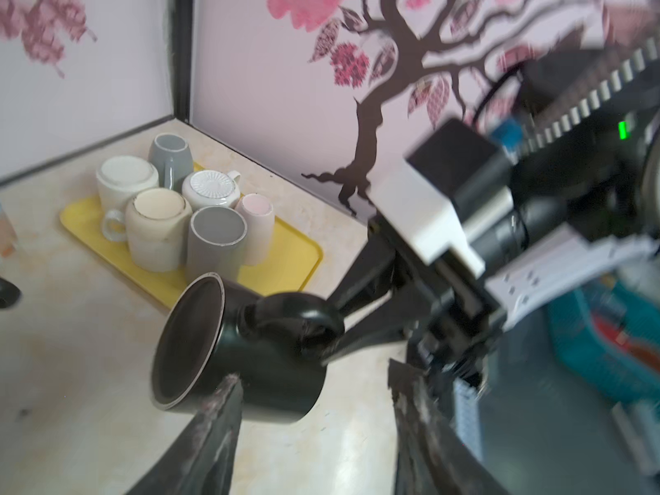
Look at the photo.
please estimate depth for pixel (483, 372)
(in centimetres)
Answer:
53.4 cm
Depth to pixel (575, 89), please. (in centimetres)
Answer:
13.6 cm
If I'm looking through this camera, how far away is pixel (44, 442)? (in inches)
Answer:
10.5 in
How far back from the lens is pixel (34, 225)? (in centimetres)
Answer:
38.9 cm
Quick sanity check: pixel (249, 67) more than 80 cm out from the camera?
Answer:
No
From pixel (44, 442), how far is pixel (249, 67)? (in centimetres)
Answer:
70.0 cm
